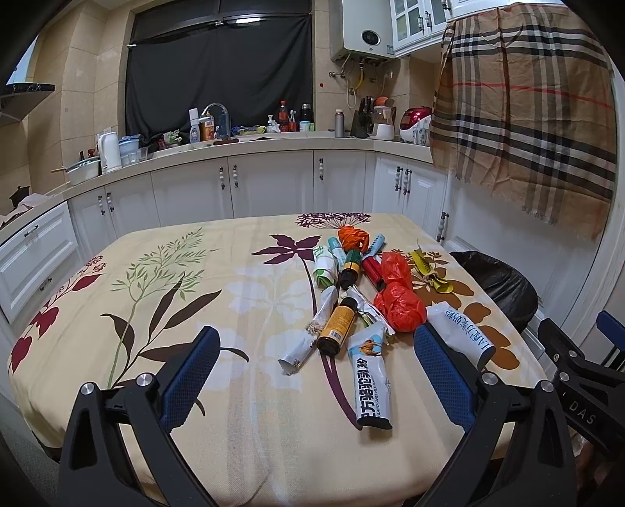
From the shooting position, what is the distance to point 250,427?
14.8 centimetres

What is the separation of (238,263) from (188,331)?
0.15 metres

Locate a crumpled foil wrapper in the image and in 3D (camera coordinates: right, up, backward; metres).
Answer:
(313, 331), at (-0.002, -0.068, -0.226)

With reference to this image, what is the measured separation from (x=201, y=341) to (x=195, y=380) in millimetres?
18

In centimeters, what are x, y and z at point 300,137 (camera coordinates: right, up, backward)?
(-10.5, 89.4, -154.9)

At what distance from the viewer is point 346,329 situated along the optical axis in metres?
0.22

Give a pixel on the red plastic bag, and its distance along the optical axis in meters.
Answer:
[399, 304], 0.225 meters

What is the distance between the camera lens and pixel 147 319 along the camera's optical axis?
0.794 feet

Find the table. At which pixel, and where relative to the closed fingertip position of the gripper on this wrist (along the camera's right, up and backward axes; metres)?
(163, 296), offset (-0.211, -0.014, -0.153)

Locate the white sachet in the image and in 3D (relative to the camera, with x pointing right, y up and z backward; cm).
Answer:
(371, 380), at (4.2, -8.8, -15.9)

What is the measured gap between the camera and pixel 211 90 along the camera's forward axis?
4.208 ft

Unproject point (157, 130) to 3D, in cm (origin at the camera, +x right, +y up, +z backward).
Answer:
(-117.4, 97.9, -128.6)

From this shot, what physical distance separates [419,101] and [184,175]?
1.51m

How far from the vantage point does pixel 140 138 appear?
1.21 metres

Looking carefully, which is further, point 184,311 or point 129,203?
point 129,203

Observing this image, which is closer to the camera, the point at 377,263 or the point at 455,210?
the point at 377,263

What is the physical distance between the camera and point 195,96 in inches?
50.03

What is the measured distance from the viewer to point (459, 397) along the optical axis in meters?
0.06

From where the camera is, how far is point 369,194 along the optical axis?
1320 millimetres

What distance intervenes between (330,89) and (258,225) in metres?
1.51

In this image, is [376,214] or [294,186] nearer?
[376,214]

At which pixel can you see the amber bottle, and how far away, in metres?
[338, 325], 0.221 metres
